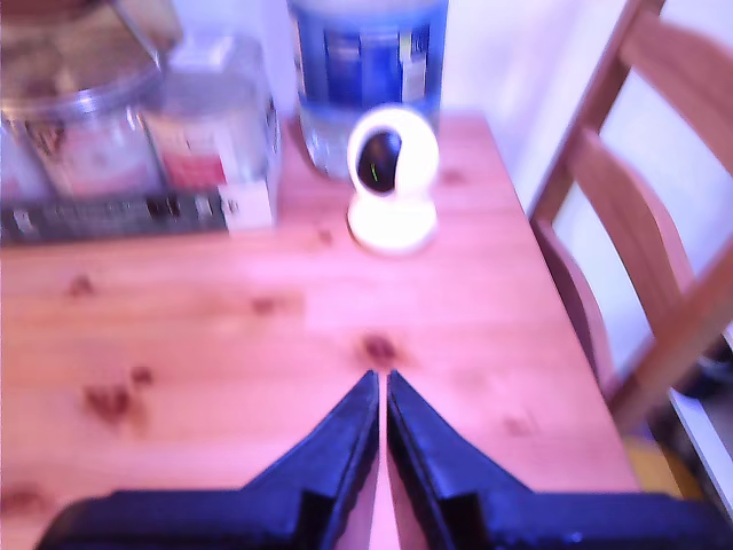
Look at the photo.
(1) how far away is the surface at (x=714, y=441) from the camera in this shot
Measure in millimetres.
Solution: 1034 millimetres
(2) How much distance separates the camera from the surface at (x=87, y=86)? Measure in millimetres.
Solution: 466 millimetres
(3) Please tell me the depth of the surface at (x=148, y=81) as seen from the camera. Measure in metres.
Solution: 0.472 metres
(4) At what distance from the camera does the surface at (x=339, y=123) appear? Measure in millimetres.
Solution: 513 millimetres
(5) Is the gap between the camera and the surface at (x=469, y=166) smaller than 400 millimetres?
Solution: no
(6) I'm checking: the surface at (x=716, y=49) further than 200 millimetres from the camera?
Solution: yes
